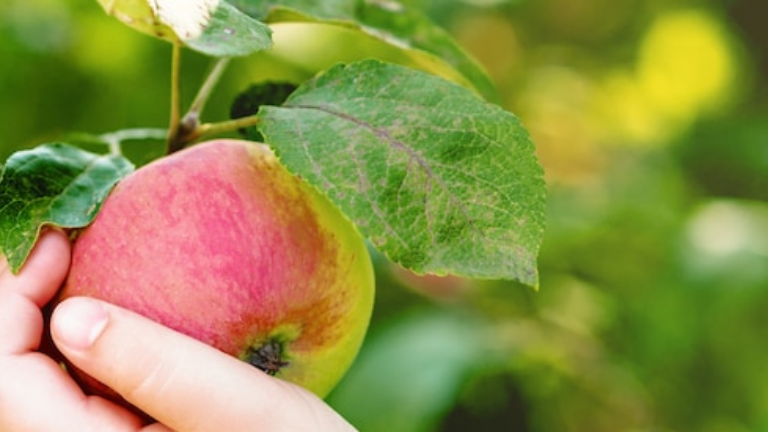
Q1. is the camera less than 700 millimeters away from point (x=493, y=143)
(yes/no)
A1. Yes

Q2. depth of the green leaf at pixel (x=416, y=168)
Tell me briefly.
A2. Estimated at 385 millimeters.

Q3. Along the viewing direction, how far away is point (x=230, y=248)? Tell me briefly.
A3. Approximately 397 millimeters.

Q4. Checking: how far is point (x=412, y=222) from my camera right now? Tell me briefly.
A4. Estimated at 380 millimeters.

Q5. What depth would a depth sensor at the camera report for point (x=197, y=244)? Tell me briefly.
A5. 397 millimeters from the camera.

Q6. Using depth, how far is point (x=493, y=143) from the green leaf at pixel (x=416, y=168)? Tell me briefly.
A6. About 17 millimeters apart.

